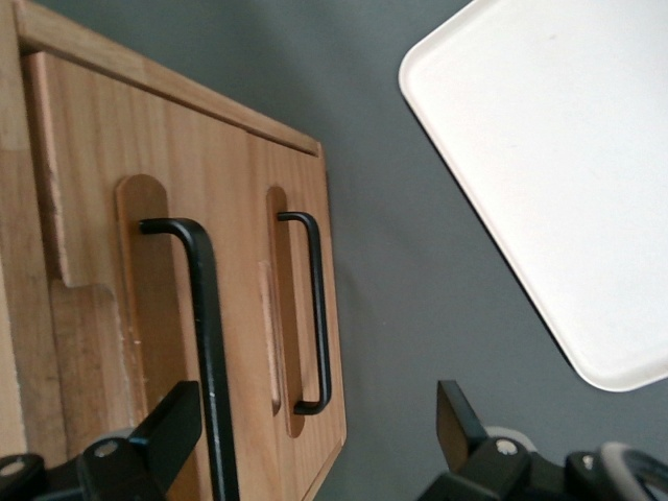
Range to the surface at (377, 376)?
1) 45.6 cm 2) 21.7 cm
1
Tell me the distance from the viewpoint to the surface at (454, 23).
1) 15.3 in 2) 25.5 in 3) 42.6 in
1
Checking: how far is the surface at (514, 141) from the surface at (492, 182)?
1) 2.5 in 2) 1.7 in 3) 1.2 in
2
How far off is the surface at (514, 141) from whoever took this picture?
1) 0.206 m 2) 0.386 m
2
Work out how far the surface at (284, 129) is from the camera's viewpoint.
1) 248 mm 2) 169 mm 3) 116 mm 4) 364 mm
4
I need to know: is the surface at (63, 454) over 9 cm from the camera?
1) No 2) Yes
2
